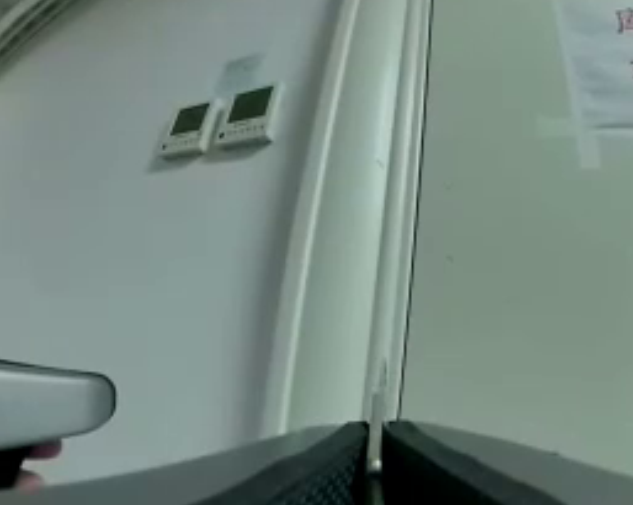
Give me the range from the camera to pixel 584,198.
Approximately 26cm.
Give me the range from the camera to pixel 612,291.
Approximately 23cm.
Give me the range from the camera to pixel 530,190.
Approximately 28cm.
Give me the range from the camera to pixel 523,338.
Approximately 25cm.
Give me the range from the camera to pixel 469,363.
Approximately 27cm.
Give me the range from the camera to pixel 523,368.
Approximately 25cm.
